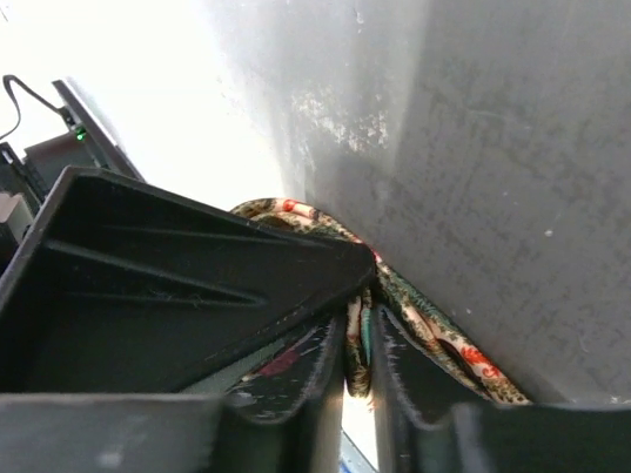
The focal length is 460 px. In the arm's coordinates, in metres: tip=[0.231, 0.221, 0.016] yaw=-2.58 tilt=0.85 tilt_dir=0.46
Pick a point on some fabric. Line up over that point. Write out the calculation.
Fabric: pixel (438, 337)
Going straight down, the gripper lands at: (374, 298)
Error right in the image ~ 0.031 m
Error up in the image ~ 0.017 m, after correcting for the viewing angle (in raw pixels, the point is below the landing spot)
Image right, in the arm's axes = (cos(yaw), sin(yaw)) = (cos(-2.58), sin(-2.58)) = (-0.846, -0.533)
Image up, in the arm's axes = (-sin(yaw), cos(yaw)) = (0.533, -0.846)
Move = error right * image right + error up * image up = 0.031 * (-0.846, -0.533) + 0.017 * (0.533, -0.846) = (-0.017, -0.031) m
Target = tip + move = (0.231, 0.221) + (-0.017, -0.031) = (0.214, 0.190) m
Distance to move = sqrt((-0.017)**2 + (-0.031)**2) = 0.035 m
Lined up to begin with (within 0.02 m)? 0.035 >= 0.02, so no
